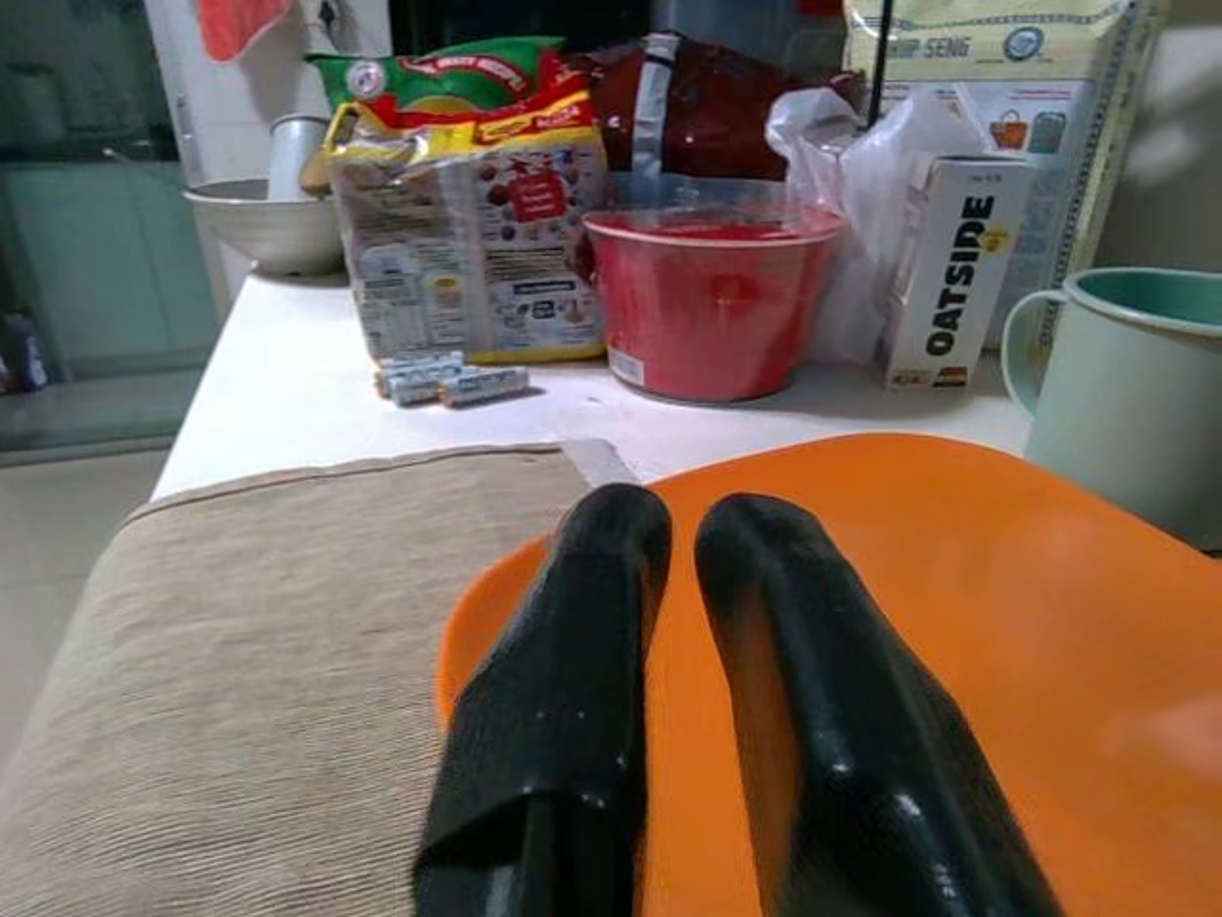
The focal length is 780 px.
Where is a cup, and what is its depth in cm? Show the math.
Location: (298, 134)
Opposite edges: (295, 199), (300, 115)
Size in the image = sqrt((300 - 295)**2 + (199 - 115)**2) = 84 px
True size ~ 6.3 cm
Distance from the camera = focal length * true size / size in the image = 780 * 6.3 / 84 = 58.5 cm
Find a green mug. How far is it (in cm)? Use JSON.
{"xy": [1127, 402], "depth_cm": 25.8}
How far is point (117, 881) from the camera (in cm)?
15.6
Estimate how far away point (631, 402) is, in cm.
39.8
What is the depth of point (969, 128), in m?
0.361
